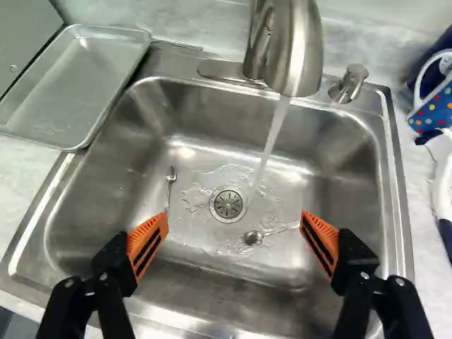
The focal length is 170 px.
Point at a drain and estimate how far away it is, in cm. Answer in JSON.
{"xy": [227, 200], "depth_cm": 50.7}
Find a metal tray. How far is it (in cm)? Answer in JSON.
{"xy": [57, 106], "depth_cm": 34.1}
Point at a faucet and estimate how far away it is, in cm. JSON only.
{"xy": [284, 51], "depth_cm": 13.9}
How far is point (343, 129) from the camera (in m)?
0.376
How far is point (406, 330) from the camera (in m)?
0.075
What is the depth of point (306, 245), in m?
0.454
